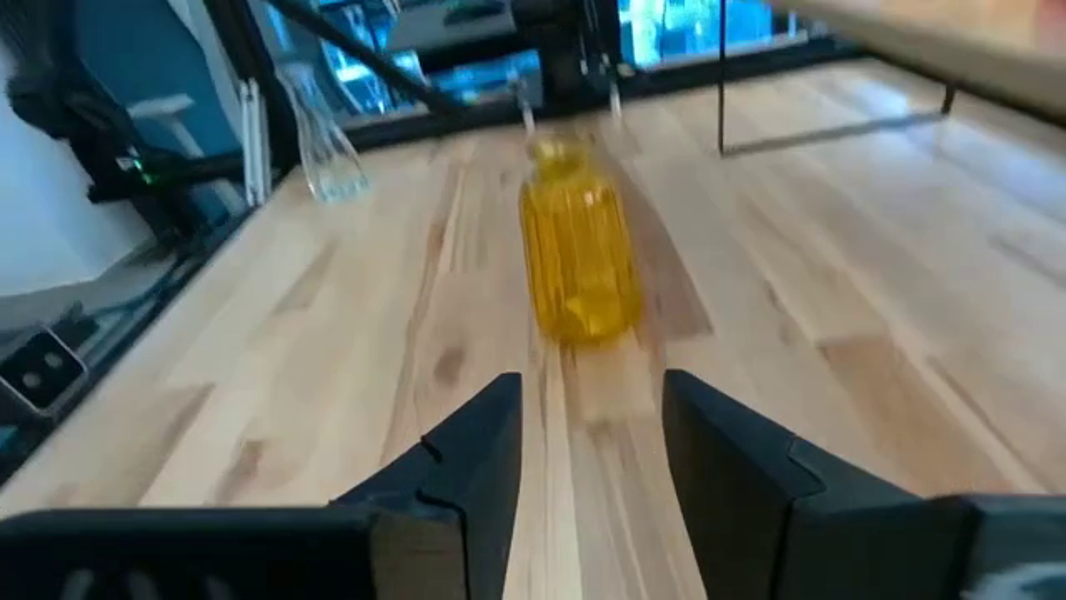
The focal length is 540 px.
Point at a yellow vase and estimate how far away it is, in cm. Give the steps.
Pixel: (578, 250)
Edge pixels: (525, 252), (627, 228)
Span in pixels = sqrt((627 - 525)^2 + (252 - 228)^2) = 105 px
Real span: about 5.7 cm
Depth = focal length * real span / span in pixels = 540 * 5.7 / 105 = 29.3 cm
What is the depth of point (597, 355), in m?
0.304
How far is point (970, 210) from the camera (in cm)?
35.5
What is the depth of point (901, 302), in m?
0.295
